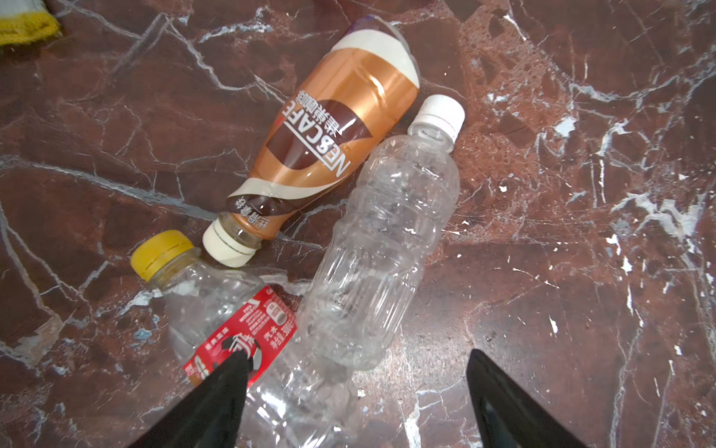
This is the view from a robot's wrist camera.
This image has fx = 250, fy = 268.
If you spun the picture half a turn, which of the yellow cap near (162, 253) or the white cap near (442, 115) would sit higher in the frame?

the yellow cap

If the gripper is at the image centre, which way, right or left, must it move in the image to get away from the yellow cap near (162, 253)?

right

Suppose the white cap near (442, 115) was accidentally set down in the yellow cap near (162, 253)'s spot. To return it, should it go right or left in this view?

right

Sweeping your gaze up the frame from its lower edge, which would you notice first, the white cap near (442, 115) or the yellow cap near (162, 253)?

the yellow cap

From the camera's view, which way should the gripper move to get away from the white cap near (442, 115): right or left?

left

